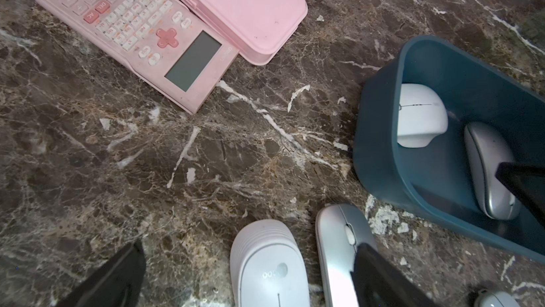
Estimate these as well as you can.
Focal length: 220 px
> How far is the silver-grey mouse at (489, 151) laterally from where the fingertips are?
28.4 cm to the right
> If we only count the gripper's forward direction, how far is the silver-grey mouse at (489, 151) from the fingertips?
15.8 cm
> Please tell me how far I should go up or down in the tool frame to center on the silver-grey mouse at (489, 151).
5.2 cm down
